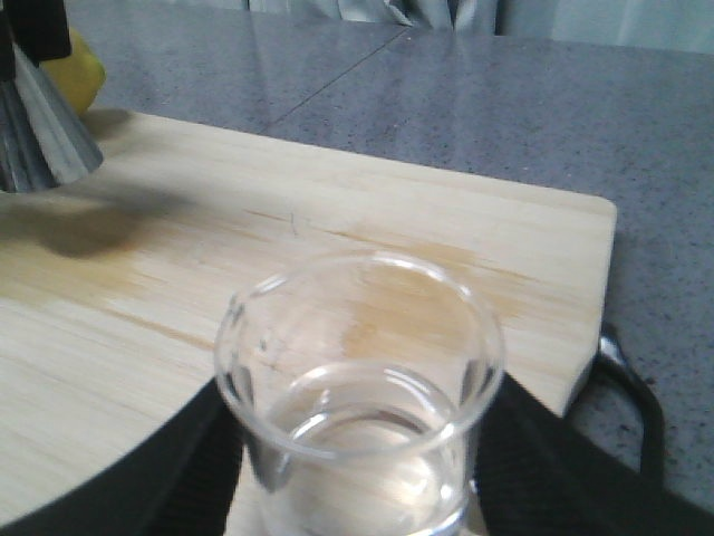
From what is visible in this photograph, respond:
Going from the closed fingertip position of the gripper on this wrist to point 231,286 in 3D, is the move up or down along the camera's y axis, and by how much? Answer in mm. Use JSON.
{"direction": "up", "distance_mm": 21}

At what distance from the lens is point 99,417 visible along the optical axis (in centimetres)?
15.1

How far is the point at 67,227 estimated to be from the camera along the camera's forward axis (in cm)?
23.4

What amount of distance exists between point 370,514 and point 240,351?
0.039 metres

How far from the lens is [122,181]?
0.267m

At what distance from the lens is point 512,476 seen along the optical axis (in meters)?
0.089

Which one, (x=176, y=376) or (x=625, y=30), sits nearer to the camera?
(x=176, y=376)

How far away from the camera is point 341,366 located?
5.63 inches

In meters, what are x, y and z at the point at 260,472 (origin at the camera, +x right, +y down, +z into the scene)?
(-0.018, 0.039, 0.099)

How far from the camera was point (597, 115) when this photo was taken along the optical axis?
369 mm

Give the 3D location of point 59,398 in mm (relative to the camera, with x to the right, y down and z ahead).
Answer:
(-86, 40, 157)

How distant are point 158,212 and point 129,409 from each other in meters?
0.111

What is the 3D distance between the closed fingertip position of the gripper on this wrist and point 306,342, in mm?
22

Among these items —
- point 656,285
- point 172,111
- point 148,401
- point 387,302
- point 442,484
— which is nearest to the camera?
point 442,484

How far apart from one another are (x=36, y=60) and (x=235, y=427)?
161 millimetres

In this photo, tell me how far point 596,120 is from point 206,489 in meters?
0.352

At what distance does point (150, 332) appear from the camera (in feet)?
0.587

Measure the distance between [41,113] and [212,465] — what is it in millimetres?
160

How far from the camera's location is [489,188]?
0.834 ft

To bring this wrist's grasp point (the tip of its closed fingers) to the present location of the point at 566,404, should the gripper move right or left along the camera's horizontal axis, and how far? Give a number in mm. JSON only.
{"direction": "right", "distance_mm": 57}

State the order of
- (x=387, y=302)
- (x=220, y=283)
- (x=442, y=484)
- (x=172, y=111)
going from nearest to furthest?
(x=442, y=484) → (x=387, y=302) → (x=220, y=283) → (x=172, y=111)

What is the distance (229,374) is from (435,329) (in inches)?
1.86

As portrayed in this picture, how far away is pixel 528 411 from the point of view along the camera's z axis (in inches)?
3.60

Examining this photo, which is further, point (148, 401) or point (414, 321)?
point (148, 401)

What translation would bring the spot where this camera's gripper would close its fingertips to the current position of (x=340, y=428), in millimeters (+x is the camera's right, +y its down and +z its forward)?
(-6, 10, 15)

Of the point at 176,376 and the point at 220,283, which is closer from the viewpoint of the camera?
the point at 176,376

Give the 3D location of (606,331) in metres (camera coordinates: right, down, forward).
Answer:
(0.081, 0.025, 0.182)
